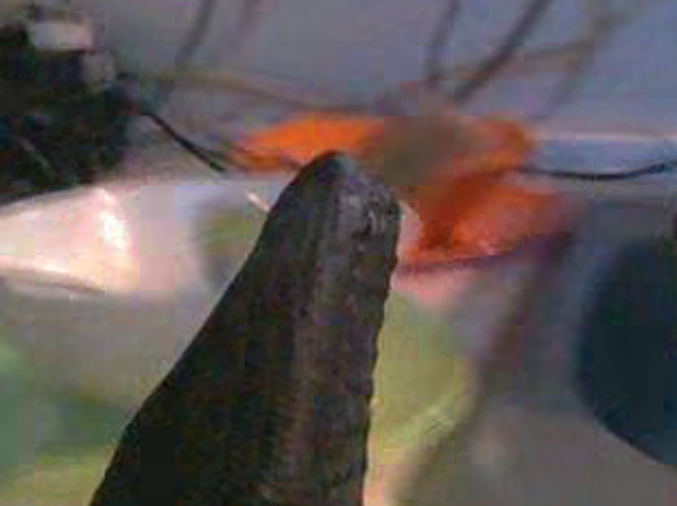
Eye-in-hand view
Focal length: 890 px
(1) Am I right that the point at (531, 323) is closer to the camera than the white ceramic bowl located at (116, 258), or not?
Solution: Nope.
(2) Is the point at (512, 227) less than 700mm out from the lens?
Solution: Yep.
(3) I need the actual distance from the point at (282, 140) to the white ceramic bowl located at (116, 258), not the on-screen one. In millimeters, please. A rough figure will do. Tell me briefly.
Solution: Straight line: 227mm.
